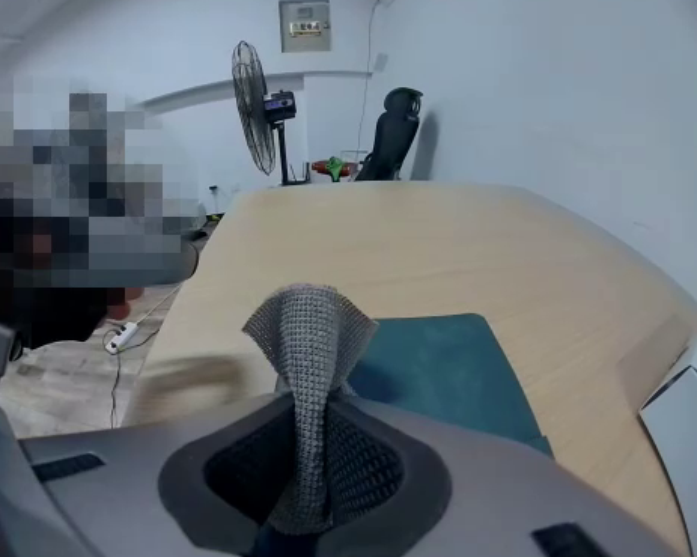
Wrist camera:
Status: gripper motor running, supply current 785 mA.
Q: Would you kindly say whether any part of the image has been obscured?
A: Yes, an area on the left side has been pixelated.
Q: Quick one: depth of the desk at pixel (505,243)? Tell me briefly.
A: The desk at pixel (505,243) sits about 33.0 centimeters away.
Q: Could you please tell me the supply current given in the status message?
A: The supply current is 785 mA.
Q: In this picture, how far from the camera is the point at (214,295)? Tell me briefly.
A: Roughly 20.3 centimeters from the viewpoint.
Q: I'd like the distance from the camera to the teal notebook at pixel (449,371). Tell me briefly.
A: Depth: 12.6 centimeters.
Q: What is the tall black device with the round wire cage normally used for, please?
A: Blowing air to cool people
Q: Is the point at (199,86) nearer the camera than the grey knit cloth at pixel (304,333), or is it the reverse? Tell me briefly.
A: The nearer one is the grey knit cloth at pixel (304,333).
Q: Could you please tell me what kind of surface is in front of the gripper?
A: It is a light wood-coloured tabletop in a room with white walls.
